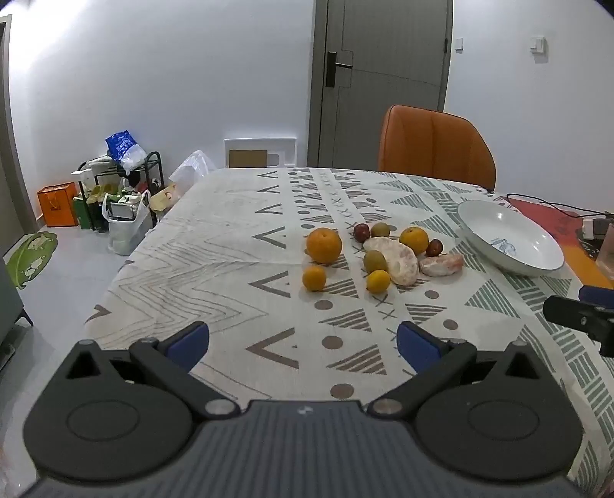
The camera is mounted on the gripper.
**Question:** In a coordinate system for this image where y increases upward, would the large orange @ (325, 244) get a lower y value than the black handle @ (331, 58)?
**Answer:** yes

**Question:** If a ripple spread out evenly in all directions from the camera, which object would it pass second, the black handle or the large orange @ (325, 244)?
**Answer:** the black handle

